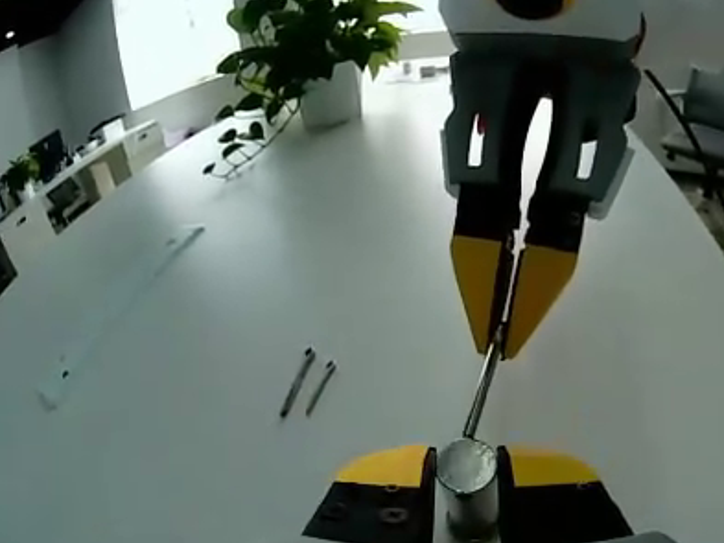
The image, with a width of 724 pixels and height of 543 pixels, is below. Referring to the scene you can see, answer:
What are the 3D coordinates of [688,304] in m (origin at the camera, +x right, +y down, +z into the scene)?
(0.222, 0.023, 0.200)

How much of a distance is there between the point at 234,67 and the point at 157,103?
128.08 inches

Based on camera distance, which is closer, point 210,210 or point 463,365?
point 463,365

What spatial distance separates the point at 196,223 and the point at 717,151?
5.814 ft

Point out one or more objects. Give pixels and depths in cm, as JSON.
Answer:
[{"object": "upright metal pin", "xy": [470, 499], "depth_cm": 10.8}]

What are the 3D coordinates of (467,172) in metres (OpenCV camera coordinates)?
(0.041, -0.040, 0.149)

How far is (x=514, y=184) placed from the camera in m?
0.148

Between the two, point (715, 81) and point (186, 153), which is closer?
point (186, 153)

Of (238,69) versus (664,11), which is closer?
(664,11)

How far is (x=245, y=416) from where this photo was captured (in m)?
0.223

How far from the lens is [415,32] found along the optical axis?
2064 mm

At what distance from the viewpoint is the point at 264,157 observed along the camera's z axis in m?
0.672

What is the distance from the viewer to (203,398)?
0.796 feet

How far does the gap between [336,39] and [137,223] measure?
1.528 ft

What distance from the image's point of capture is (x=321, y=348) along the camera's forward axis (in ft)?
0.842

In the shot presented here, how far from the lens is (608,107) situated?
119mm

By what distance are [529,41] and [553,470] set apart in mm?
146

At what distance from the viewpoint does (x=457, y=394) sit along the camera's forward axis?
203mm
